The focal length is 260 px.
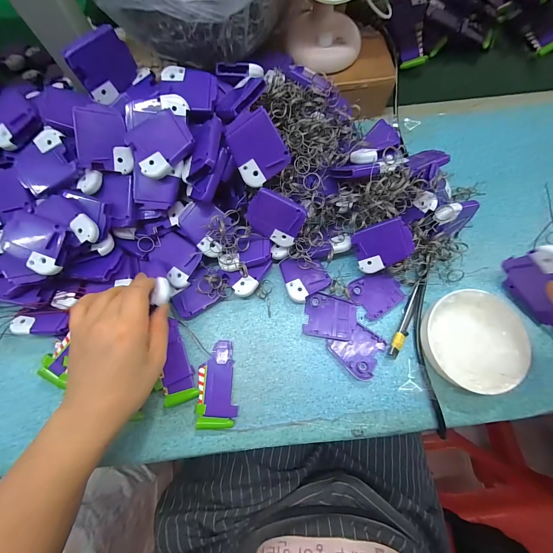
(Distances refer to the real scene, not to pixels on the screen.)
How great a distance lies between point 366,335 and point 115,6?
1.364 ft

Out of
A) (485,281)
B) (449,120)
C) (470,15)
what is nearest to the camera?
(485,281)

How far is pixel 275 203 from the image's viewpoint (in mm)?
275

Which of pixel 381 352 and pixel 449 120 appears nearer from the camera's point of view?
pixel 381 352

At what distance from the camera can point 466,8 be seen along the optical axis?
43.4cm

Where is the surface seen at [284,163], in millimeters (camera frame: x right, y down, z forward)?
(8, -116, 268)

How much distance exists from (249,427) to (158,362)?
124 mm

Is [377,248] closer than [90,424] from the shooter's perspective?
No

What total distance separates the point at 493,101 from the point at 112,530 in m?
1.06

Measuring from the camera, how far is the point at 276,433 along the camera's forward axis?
0.28 m

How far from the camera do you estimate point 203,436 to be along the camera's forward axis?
0.918 feet

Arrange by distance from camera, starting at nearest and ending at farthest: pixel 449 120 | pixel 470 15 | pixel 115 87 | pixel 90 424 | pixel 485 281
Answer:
pixel 90 424, pixel 115 87, pixel 485 281, pixel 449 120, pixel 470 15

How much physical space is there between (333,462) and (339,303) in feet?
0.82

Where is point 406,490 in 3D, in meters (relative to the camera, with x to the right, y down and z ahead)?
(0.188, 0.310, 0.379)

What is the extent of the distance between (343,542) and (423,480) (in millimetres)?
229

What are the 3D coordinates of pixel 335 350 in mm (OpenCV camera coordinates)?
(69, 86, 302)

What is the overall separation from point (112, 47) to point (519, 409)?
0.57 meters

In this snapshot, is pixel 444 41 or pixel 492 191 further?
pixel 444 41

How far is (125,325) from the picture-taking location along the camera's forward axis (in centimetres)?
21.6

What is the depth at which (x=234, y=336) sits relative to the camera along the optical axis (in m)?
0.31

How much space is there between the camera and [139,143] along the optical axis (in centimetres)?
25.9

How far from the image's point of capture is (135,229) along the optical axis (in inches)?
12.30

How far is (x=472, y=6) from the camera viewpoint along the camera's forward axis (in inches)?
17.08
